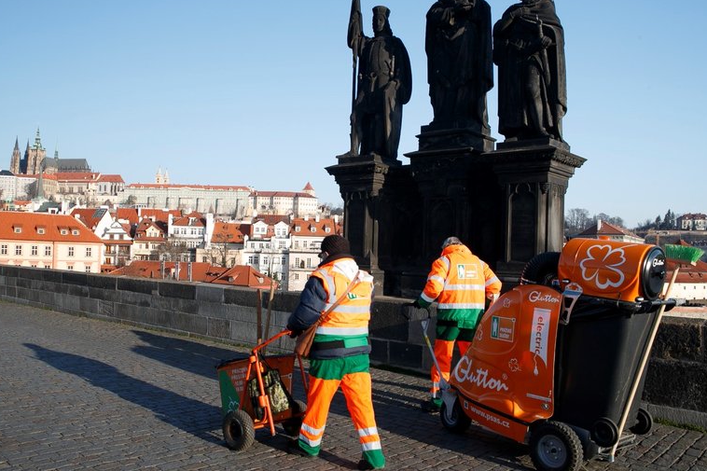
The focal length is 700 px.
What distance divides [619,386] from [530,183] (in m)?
4.26

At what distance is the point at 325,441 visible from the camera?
558 centimetres

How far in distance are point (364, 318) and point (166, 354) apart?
17.4 feet

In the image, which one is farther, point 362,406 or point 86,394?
point 86,394

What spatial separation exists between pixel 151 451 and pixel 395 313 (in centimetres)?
406

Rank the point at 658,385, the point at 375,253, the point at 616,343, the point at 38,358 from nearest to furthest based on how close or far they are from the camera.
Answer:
1. the point at 616,343
2. the point at 658,385
3. the point at 38,358
4. the point at 375,253

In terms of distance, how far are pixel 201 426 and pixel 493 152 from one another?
5.05m

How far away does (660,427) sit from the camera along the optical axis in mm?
6119

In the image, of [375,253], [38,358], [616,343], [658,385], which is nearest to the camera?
[616,343]

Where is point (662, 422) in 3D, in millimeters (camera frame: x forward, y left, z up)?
(6226, -2724, -1652)

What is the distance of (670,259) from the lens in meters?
7.28

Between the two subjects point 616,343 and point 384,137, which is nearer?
point 616,343

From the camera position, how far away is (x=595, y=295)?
480 centimetres

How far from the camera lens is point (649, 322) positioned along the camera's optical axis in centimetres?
488

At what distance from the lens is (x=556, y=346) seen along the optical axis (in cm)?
492

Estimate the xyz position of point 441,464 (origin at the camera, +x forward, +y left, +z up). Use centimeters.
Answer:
(506, -64, -165)

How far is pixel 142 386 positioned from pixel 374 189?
4.72 meters

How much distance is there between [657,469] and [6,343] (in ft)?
28.9

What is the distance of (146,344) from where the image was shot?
1042cm

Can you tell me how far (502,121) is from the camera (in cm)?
923

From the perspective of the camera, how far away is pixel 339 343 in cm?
495

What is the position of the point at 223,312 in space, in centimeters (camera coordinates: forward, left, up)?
(1086, 203, -121)

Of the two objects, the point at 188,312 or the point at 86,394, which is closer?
the point at 86,394
